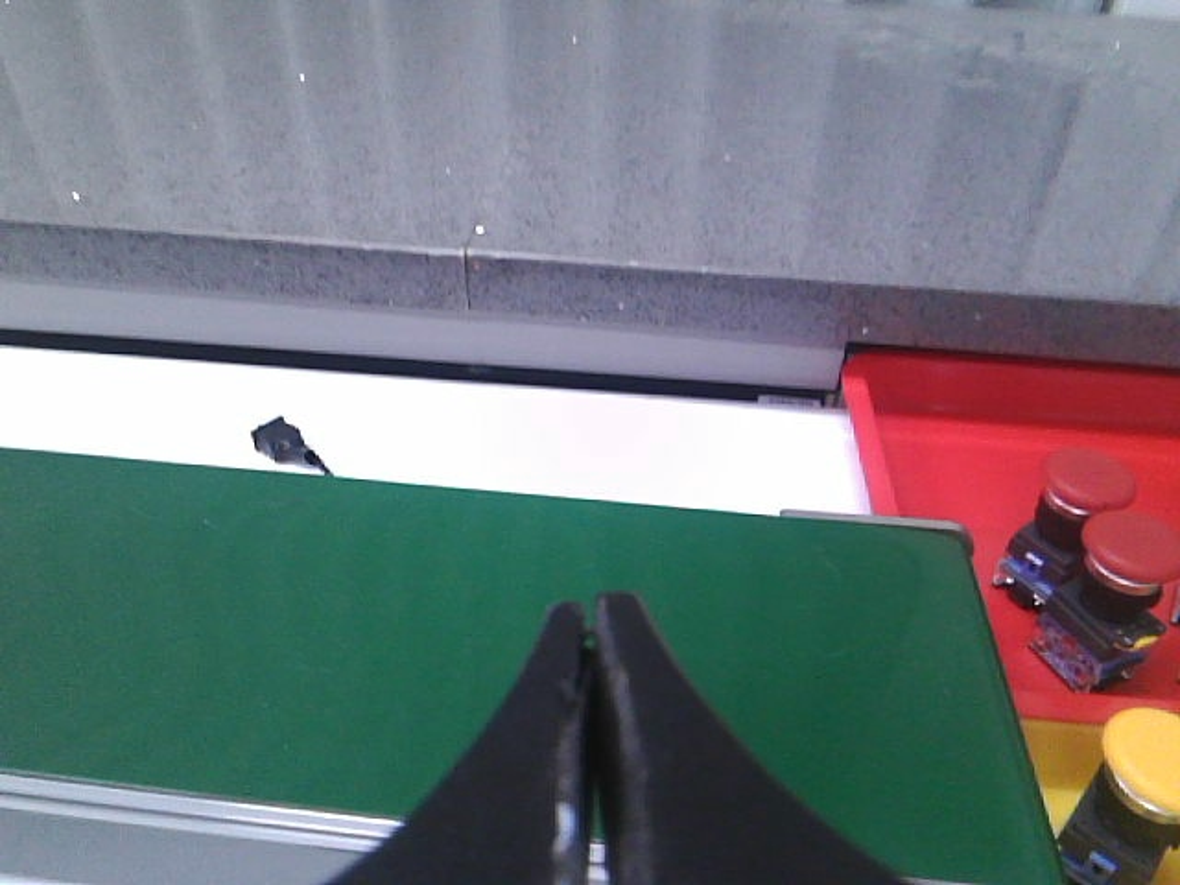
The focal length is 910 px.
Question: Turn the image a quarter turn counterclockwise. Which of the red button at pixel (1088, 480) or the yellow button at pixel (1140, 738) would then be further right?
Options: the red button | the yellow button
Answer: the yellow button

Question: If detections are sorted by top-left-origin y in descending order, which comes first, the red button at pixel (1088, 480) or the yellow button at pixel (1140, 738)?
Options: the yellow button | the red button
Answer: the yellow button

